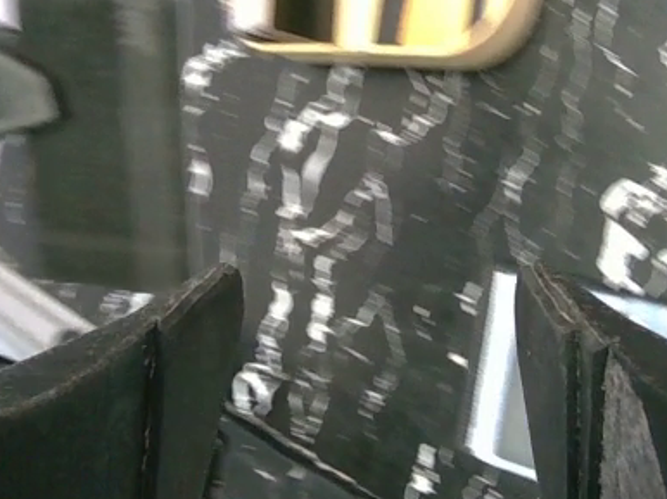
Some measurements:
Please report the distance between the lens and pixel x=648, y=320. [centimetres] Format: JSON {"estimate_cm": 30.4}
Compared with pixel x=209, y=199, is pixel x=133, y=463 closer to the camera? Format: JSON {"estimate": true}
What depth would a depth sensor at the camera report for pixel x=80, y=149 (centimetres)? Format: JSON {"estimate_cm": 19.7}
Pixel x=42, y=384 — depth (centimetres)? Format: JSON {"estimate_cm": 8.5}
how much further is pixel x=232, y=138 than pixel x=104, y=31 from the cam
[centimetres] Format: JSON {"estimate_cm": 29.1}
